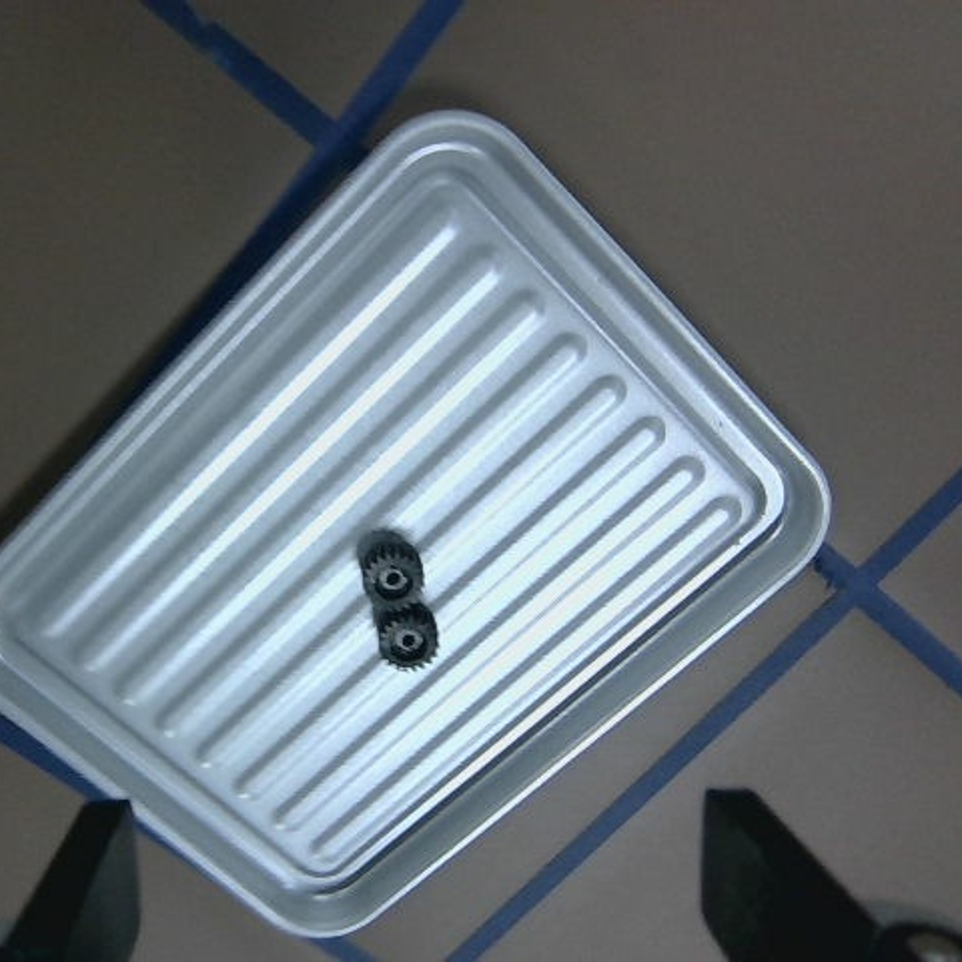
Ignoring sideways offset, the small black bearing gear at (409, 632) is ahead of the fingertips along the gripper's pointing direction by 165 millimetres.
